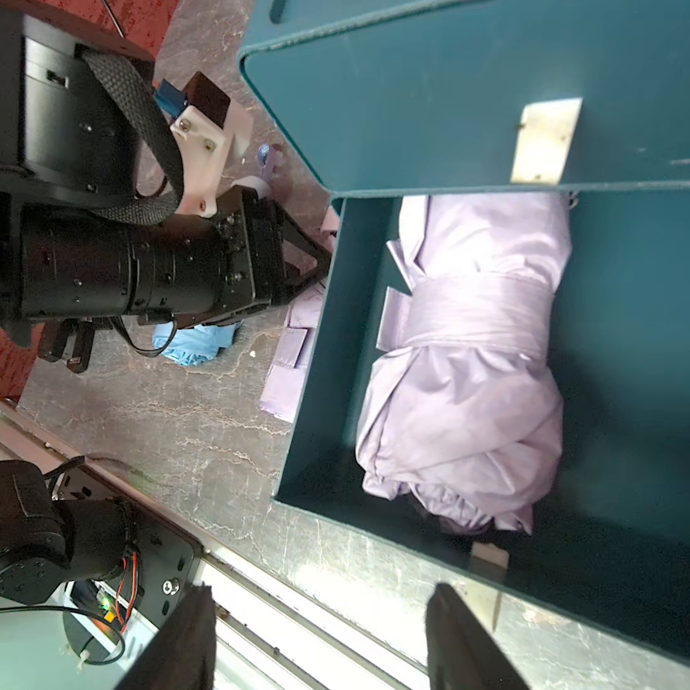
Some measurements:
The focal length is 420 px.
end effector approach distance the open drawer at (664, 366): 10.3 cm
the open drawer at (664, 366) lateral position vs fingertips: right: 15.0 cm
the open drawer at (664, 366) vertical displacement from end effector boresight, wrist camera: up: 0.8 cm
